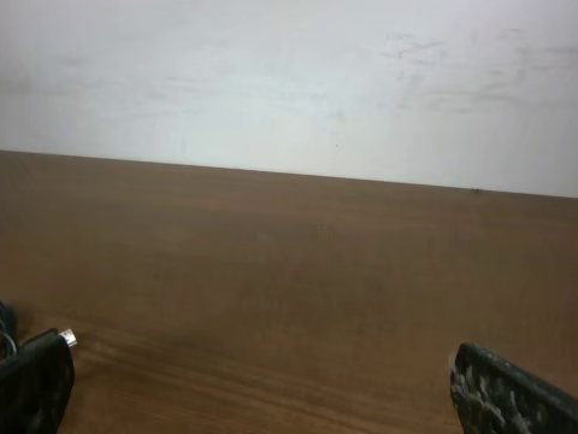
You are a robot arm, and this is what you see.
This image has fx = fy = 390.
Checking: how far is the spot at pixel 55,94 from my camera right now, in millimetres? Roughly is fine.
674 millimeters
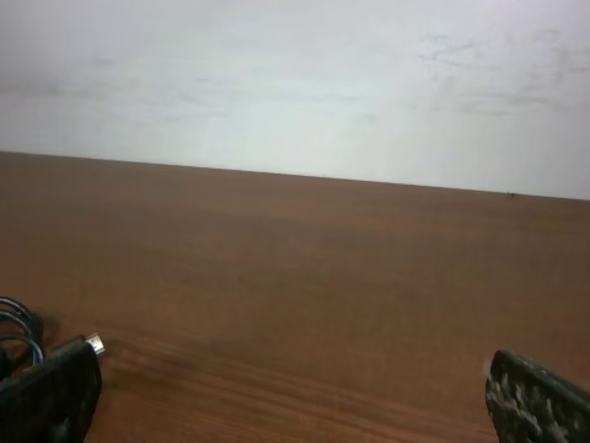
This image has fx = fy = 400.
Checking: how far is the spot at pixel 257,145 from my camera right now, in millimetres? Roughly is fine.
650 millimeters
